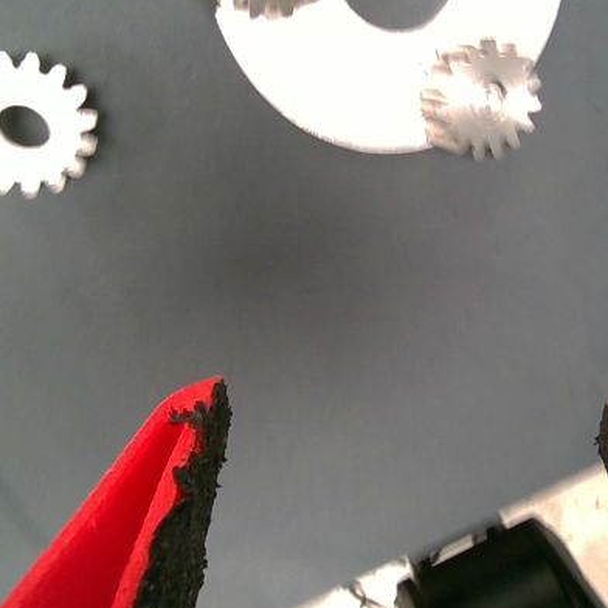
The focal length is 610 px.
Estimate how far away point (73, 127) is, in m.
0.193
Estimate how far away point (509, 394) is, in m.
0.324
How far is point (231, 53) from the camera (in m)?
0.223
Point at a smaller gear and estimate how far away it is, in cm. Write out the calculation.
Pixel: (480, 95)
Edge pixels: (466, 151), (499, 44)
Apparent size = sqrt((499 - 466)**2 + (151 - 44)**2) = 112 px
Actual size ~ 4.0 cm
Distance = focal length * actual size / apparent size = 610 * 4.0 / 112 = 21.8 cm
